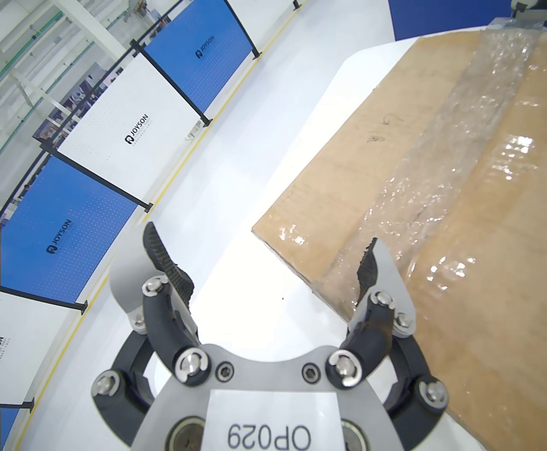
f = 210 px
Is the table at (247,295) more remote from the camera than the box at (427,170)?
Yep.
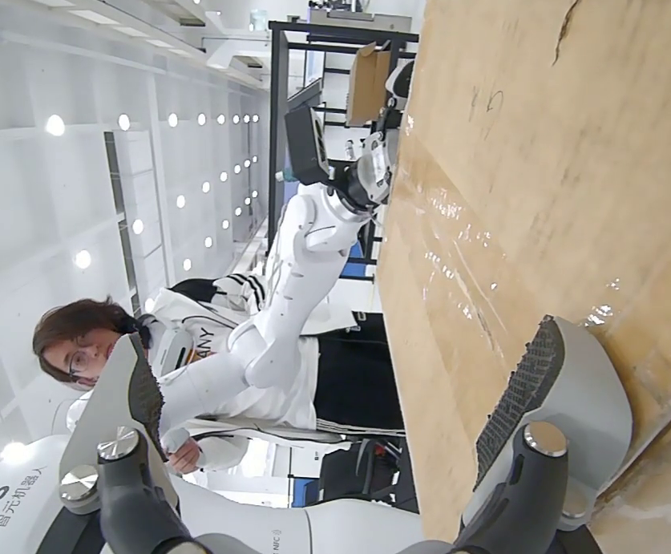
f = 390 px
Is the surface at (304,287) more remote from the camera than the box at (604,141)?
Yep.
